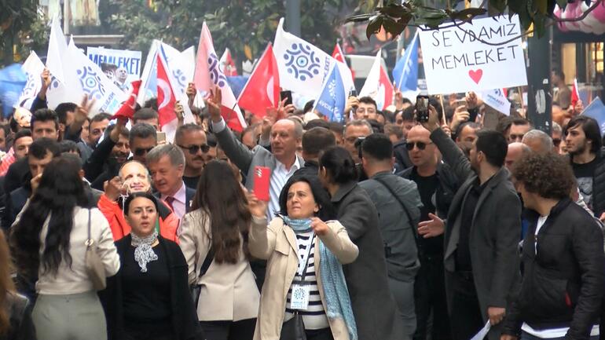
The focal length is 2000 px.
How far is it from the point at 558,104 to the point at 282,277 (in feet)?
70.2

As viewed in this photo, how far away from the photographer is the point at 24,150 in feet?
53.5

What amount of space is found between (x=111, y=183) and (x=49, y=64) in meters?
10.8

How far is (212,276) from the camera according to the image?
465 inches

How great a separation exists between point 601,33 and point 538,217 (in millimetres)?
18779

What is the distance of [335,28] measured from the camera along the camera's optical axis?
4283 cm

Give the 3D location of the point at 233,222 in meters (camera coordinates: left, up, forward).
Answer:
(0.41, -0.31, 11.81)

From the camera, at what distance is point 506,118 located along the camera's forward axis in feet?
59.5

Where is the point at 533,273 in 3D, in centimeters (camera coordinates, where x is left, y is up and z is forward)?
(-120, -54, 1040)

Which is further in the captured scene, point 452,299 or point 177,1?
point 177,1

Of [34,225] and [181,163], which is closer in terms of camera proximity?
[34,225]

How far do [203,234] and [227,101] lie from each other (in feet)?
22.0

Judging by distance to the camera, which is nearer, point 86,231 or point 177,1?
point 86,231

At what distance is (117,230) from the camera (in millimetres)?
11884

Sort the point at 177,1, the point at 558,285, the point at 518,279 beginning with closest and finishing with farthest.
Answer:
the point at 558,285 → the point at 518,279 → the point at 177,1

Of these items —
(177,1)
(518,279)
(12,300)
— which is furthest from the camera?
(177,1)

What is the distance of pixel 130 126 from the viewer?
20.8m

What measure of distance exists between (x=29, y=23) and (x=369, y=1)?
17.2 feet

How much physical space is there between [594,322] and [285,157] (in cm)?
516

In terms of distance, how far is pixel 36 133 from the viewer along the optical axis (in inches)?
635

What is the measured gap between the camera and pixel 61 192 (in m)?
11.1

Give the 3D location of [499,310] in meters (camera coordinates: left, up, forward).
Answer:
(-1.22, -0.87, 12.38)

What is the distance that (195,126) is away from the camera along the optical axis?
1482 cm
